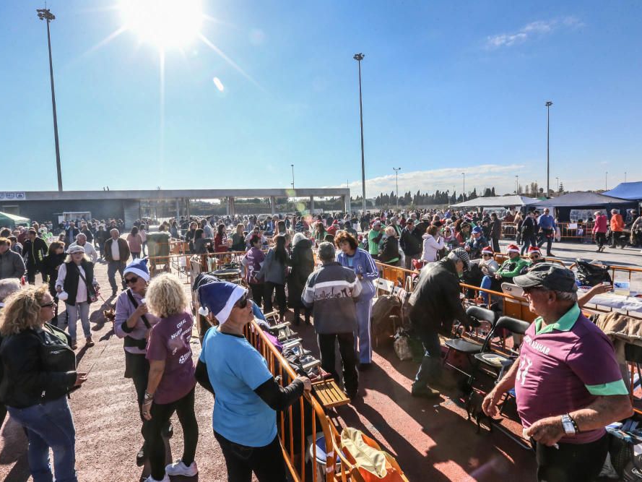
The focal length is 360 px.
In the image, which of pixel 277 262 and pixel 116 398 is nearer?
pixel 116 398

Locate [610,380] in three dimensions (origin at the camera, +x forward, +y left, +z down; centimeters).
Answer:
(185, -150, 72)

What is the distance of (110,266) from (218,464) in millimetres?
8440

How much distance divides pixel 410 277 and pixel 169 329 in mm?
5347

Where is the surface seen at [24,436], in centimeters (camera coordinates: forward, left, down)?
(397, 330, 218)

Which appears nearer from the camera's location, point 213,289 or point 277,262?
point 213,289

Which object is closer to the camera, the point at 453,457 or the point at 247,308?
the point at 247,308

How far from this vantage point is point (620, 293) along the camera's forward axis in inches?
203

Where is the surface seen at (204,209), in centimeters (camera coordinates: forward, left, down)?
(7561, 2481, -655)

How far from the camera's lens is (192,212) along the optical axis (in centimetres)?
7348

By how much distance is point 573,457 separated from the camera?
2092mm

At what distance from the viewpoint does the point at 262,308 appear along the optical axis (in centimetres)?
812

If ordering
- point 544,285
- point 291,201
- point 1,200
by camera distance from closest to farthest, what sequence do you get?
point 544,285, point 1,200, point 291,201

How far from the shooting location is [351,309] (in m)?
4.20

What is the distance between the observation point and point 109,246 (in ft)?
32.6

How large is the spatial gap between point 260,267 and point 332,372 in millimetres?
3568

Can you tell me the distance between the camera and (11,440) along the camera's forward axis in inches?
153

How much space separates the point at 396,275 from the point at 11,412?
655cm

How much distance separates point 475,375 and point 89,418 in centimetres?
461

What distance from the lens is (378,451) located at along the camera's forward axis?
89.3 inches

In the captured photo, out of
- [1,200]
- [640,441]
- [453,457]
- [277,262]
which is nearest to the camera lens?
[640,441]

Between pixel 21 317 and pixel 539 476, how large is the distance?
3.68 meters

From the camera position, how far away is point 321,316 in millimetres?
4214
